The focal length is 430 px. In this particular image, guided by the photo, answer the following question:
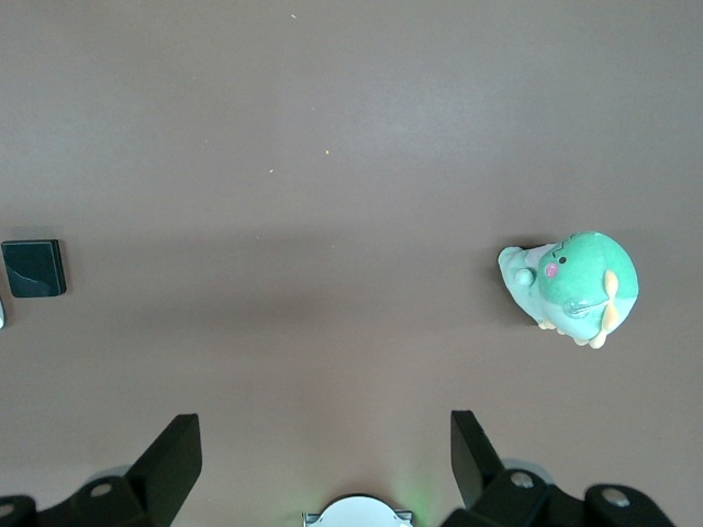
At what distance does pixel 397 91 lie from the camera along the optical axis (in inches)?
22.65

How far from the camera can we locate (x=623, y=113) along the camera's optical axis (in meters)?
0.582

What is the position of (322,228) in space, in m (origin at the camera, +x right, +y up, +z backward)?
(-0.046, 0.053, -0.616)

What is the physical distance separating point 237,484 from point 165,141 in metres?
0.562

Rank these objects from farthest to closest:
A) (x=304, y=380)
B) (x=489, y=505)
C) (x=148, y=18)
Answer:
1. (x=304, y=380)
2. (x=148, y=18)
3. (x=489, y=505)

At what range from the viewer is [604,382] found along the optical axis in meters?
0.674

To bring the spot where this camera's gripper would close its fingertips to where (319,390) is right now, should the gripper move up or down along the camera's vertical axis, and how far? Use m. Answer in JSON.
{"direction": "down", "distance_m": 0.139}

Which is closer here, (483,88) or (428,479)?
(483,88)

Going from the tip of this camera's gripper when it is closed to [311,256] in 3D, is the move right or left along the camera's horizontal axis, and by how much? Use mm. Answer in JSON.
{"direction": "left", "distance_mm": 52}

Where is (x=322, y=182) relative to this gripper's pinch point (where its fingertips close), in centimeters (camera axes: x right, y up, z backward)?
(-3.4, 17.6, -43.8)

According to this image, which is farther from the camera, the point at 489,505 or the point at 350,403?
the point at 350,403

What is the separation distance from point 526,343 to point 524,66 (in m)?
0.401

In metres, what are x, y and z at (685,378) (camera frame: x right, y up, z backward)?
(0.530, -0.181, -0.673)

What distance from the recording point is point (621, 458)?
0.706 metres

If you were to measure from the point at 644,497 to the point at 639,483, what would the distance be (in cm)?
81.7

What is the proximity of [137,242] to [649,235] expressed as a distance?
0.752 metres

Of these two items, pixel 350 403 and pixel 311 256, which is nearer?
pixel 311 256

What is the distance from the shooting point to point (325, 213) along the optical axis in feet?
2.007

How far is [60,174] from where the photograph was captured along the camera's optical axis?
1.954ft

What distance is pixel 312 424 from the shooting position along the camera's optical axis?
2.254 ft

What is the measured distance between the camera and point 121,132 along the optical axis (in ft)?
1.916

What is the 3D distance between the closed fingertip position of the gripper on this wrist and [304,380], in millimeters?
524

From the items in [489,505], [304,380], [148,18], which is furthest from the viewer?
[304,380]

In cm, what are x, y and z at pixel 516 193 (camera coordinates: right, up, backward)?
(23.3, 10.2, -60.6)

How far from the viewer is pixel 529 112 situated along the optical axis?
58.2 cm

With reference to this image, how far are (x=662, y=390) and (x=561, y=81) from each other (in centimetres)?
51.1

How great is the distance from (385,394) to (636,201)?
472 millimetres
